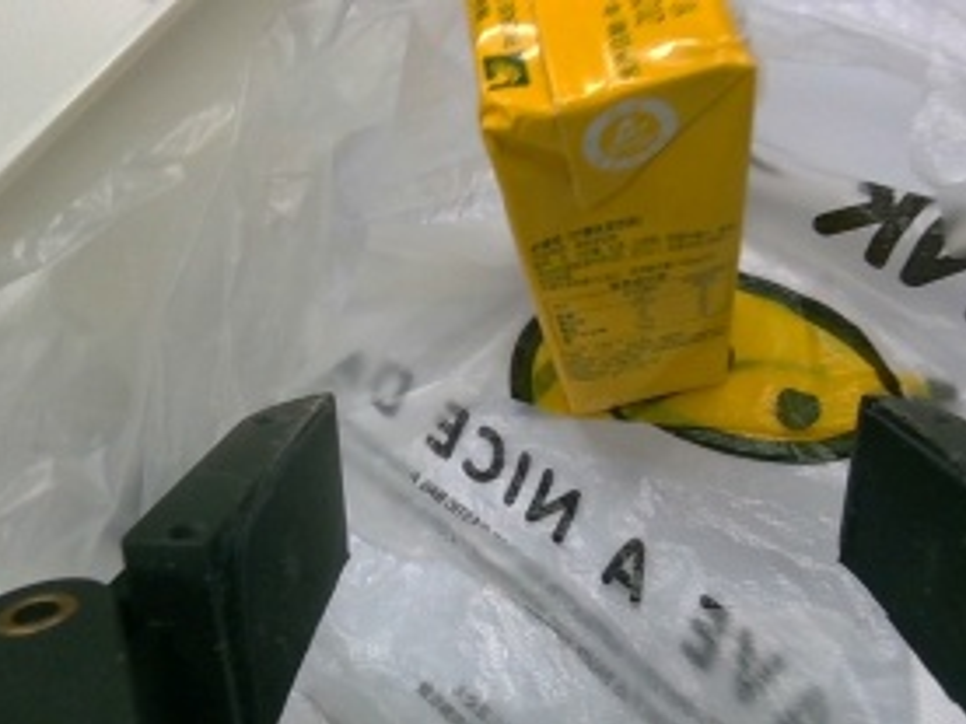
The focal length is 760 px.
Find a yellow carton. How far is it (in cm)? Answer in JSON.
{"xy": [617, 78], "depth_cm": 10.8}
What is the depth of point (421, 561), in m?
0.19
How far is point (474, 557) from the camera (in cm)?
19.1
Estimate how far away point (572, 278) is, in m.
0.14
